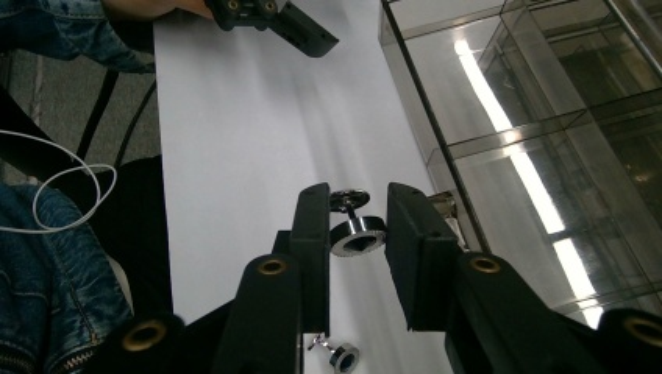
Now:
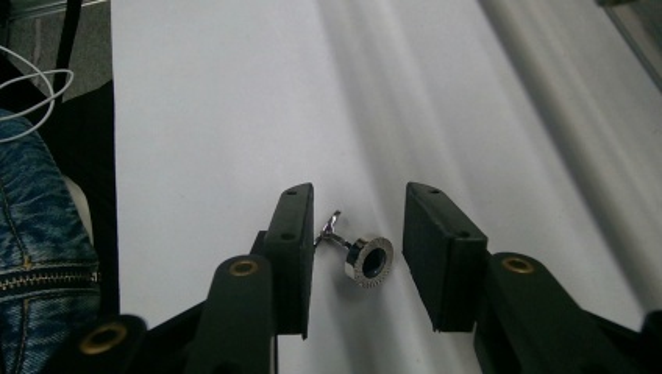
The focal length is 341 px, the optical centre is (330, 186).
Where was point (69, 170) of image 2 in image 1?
[110, 250]
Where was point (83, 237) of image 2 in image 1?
[128, 311]
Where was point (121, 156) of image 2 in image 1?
[175, 275]
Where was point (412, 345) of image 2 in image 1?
out of view
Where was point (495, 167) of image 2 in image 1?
hidden
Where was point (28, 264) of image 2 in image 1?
[95, 340]
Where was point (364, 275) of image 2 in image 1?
[341, 370]
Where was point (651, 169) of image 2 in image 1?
hidden
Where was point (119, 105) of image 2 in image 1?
[172, 234]
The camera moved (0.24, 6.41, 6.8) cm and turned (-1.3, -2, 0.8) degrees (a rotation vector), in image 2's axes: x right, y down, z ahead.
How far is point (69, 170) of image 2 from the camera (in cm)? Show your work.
In image 1: (110, 250)
Lens distortion: small
Corrected for the turn = (110, 250) rotated by (1.3, 2, -0.8) degrees = (128, 244)
Parallax in y = 244 - 170 = 74 px
Pixels from centre = 244 - 186 = 58 px
Depth = (focal length × move down - pixels from centre × move ahead) / parallax = (341 × 6.41 - 58 × 6.8) / 74 = (2185.81 - 394.4) / 74 = 1791.41 / 74 = 24.2 cm
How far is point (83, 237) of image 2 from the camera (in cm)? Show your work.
In image 1: (128, 311)
Lens distortion: small
Corrected for the turn = (128, 311) rotated by (1.3, 2, -0.8) degrees = (147, 303)
Parallax in y = 303 - 237 = 66 px
Pixels from centre = 303 - 186 = 117 px
Depth = (focal length × move down - pixels from centre × move ahead) / parallax = (341 × 6.41 - 117 × 6.8) / 66 = (2185.81 - 795.6) / 66 = 1390.21 / 66 = 21.1 cm
